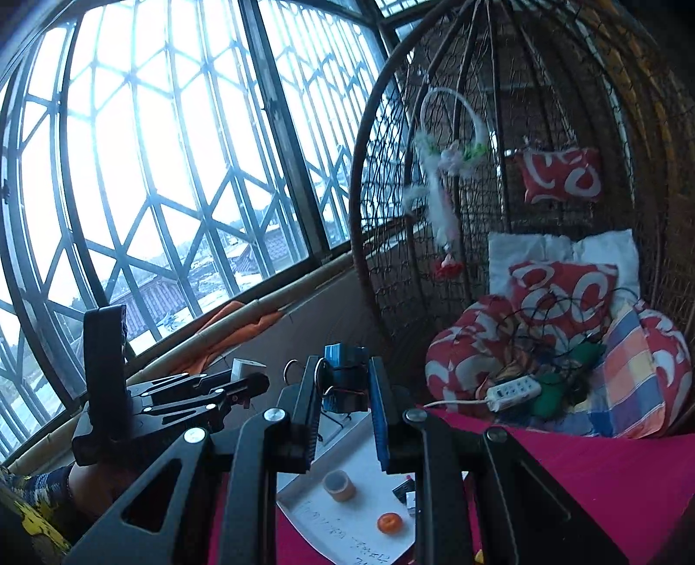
Depth estimate for the point at <208, 124>, please. Use inches. Use a full sentence. Relative to the camera, the point at <208, 124> sits at a depth of 24.1 inches.
distance from camera to the point at <372, 447>? Use inches. Use a full sentence. In this image, the depth of the point at <372, 447> is roughly 19.1 inches.
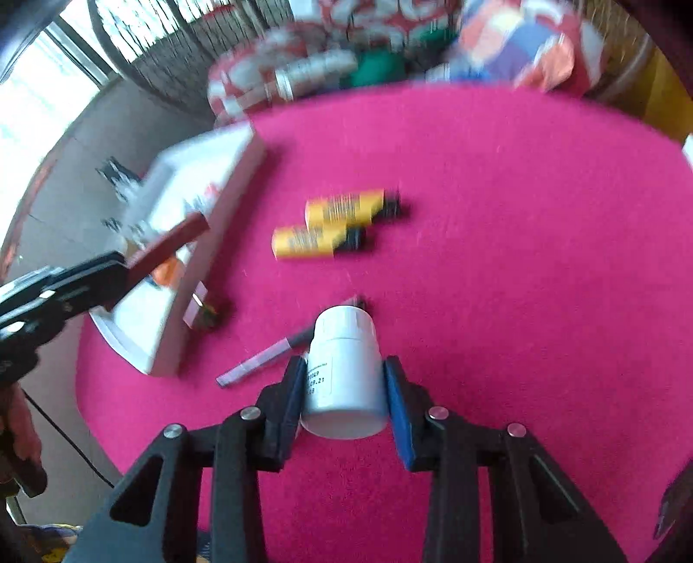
Depth estimate for the point at <234, 250>, please. Use inches. Use a full sentence. Relative to the camera, the point at <234, 250> sits at a depth of 10.0 inches.
distance from camera to the point at <320, 223>? Use inches. Use a full sentence. In this image, the depth of the point at <320, 223> is roughly 8.3 inches.
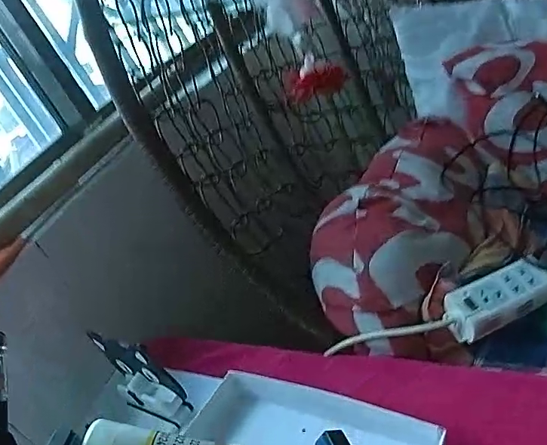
Depth estimate for the point at <202, 178>, please. Use inches. Use a full sentence. Relative to the camera, the point at <202, 178> sits at a depth of 21.6 inches.
distance from camera to the point at <169, 211>? Use inches. Use a full sentence. In this image, the depth of the point at <169, 211> is roughly 28.4 inches.
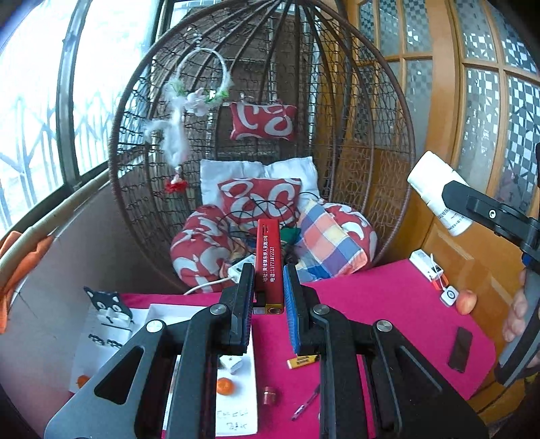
Depth estimate for the point at <429, 283>, please. Use inches. Use a full sentence. Relative to the camera, the point at <429, 283> sits at a depth of 22.2 inches.
distance from camera to the point at <320, 186>? Use inches. Use a full sentence. In this image, the depth of the point at <320, 186> is roughly 40.1 inches.
